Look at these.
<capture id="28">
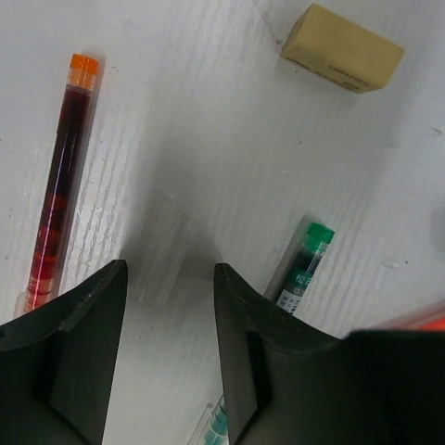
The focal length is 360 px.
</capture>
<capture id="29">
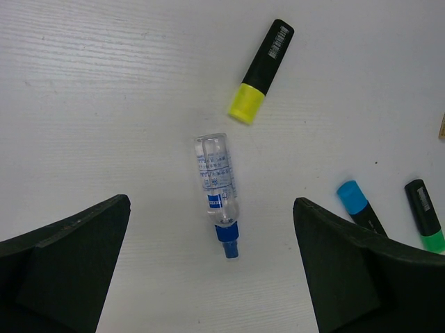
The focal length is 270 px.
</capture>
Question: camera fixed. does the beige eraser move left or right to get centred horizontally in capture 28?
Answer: left

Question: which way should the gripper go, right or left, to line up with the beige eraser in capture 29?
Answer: right

